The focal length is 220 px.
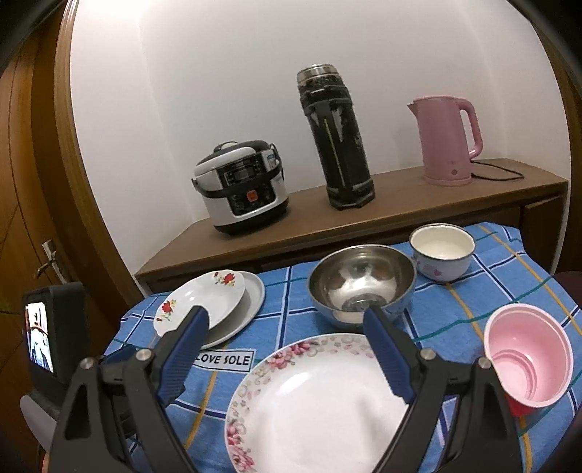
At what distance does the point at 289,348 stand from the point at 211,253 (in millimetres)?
324

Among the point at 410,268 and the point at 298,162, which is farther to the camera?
the point at 298,162

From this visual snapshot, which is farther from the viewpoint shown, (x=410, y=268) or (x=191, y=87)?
(x=191, y=87)

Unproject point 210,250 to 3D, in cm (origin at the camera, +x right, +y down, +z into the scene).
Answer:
(-17.2, 0.3, 50.3)

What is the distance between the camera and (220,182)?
0.459m

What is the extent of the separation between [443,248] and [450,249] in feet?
0.037

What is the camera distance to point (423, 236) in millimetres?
300

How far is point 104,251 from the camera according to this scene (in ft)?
1.425

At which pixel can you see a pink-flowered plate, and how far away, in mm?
(317, 408), 165 mm

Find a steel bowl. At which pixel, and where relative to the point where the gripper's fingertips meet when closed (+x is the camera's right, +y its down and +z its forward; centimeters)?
(364, 284), offset (10.2, 0.9, 14.2)

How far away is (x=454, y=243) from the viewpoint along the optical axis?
10.79 inches

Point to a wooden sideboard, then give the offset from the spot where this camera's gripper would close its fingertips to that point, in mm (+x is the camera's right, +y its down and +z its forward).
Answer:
(400, 211), offset (223, -108, 253)

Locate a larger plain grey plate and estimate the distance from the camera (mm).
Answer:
(255, 295), 369 mm

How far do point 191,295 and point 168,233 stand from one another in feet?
1.366

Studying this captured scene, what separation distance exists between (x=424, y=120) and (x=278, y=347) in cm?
58.4

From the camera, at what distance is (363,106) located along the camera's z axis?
614mm

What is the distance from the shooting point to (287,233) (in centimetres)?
45.1

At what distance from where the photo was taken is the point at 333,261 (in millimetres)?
294

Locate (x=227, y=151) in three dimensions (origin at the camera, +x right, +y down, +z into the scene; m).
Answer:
(-0.122, -0.212, 0.443)

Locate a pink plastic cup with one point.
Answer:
(527,357)

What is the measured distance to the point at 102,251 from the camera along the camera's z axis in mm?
425

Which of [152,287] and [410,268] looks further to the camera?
[152,287]

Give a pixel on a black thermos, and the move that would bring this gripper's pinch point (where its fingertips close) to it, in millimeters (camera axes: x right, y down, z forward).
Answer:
(338, 142), offset (108, -249, 270)
